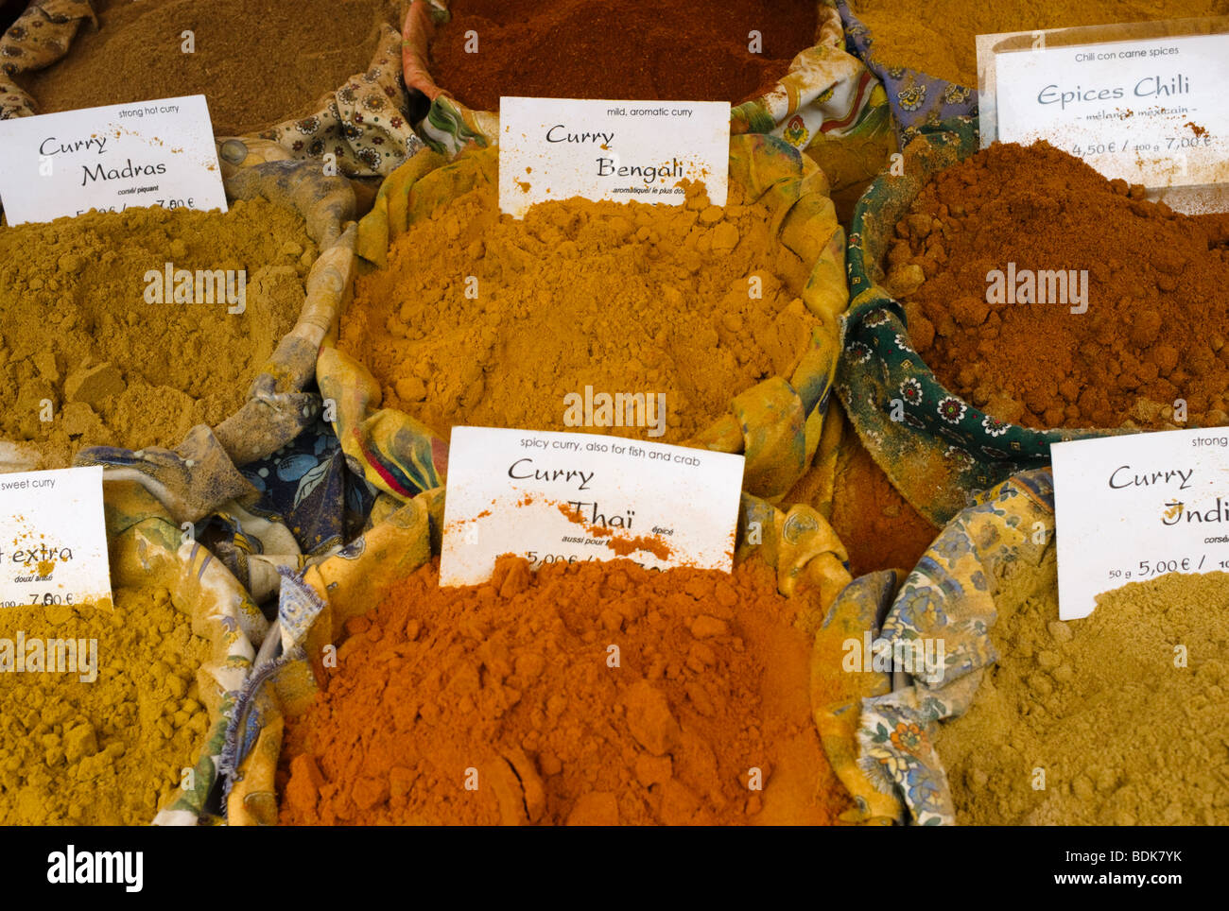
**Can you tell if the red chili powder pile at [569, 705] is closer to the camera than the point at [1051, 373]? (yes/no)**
yes

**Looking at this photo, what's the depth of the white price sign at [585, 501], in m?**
0.770 metres

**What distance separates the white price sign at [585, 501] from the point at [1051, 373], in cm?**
27.6 centimetres

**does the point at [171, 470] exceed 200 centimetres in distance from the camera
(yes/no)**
no

